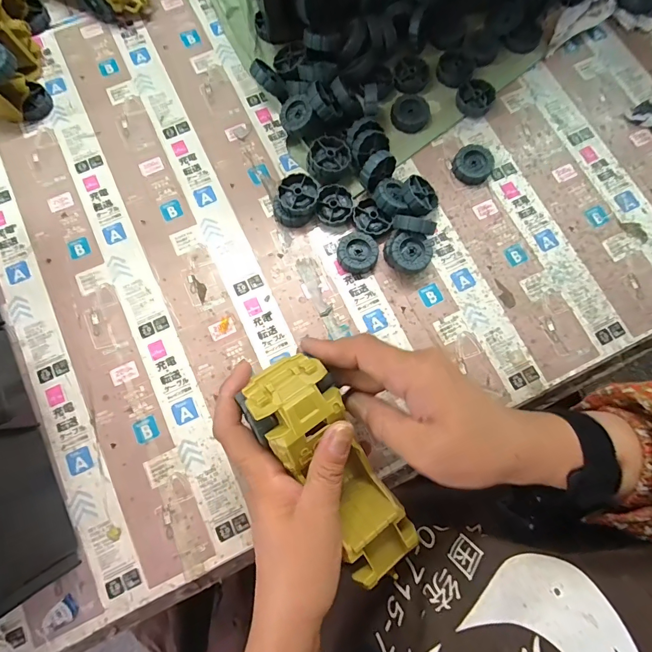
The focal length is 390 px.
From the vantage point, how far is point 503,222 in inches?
15.38

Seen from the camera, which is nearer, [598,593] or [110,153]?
[598,593]

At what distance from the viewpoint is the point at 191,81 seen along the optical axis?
1.393 feet

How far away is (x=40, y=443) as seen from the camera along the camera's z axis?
32.4 centimetres

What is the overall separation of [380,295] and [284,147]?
186mm

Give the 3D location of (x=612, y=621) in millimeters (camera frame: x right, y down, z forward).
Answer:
(140, 144, 190)

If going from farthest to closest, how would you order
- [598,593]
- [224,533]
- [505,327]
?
[505,327] > [224,533] > [598,593]

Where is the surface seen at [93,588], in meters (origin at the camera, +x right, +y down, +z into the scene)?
(-0.188, 0.213, 0.316)

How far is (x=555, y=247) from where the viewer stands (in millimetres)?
382

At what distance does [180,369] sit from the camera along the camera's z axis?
356 mm

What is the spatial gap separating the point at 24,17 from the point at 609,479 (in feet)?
2.257

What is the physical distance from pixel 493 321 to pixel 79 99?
490mm

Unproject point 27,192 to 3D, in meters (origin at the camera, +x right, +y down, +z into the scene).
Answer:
(-0.300, -0.135, 0.392)

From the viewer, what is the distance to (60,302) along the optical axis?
36.8cm

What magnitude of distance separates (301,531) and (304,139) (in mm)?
355

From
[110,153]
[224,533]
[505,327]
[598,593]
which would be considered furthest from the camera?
[110,153]

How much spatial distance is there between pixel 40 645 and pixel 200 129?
18.89 inches

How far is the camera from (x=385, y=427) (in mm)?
242

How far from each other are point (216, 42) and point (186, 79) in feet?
0.194

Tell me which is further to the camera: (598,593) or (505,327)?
(505,327)

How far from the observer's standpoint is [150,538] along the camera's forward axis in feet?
1.062

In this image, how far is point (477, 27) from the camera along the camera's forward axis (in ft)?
1.429

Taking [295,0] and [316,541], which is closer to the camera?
[316,541]
